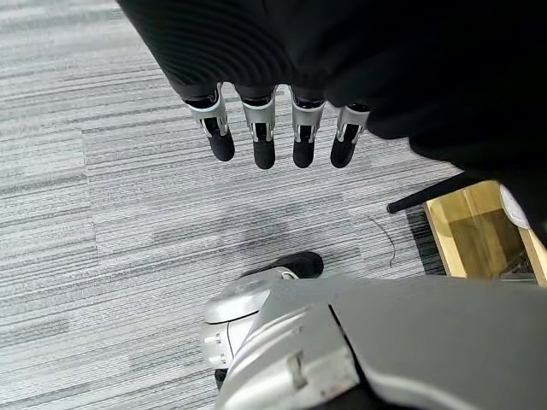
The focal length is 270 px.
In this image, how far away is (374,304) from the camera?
4.54 inches

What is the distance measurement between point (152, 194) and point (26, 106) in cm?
34.8

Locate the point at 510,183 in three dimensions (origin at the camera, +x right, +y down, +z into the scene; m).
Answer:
(0.058, -0.009, 0.068)

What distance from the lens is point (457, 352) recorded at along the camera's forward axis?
7.4 centimetres

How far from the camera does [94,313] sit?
0.53 meters

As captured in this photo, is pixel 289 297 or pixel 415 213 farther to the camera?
pixel 415 213

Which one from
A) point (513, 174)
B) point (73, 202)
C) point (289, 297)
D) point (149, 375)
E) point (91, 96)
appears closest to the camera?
point (513, 174)

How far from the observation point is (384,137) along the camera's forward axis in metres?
0.07

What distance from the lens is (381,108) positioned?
0.07 metres

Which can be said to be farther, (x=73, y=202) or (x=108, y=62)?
(x=108, y=62)

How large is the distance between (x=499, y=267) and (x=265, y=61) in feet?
2.29

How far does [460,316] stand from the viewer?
90mm

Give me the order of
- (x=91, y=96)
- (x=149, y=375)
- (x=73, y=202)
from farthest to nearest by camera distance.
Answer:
(x=91, y=96), (x=73, y=202), (x=149, y=375)

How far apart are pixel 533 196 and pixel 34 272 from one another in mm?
732

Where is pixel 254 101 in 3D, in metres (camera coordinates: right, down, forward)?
(-0.013, -0.061, 0.137)

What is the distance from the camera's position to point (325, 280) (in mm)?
252

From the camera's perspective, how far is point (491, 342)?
0.247ft

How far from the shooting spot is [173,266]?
1.861 feet

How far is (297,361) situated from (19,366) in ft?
2.26

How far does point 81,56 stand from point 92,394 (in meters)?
0.74

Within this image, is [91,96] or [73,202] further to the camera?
[91,96]

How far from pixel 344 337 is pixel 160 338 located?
1.814 feet

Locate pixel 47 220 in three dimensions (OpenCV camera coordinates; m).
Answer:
(-0.481, 0.001, 0.555)
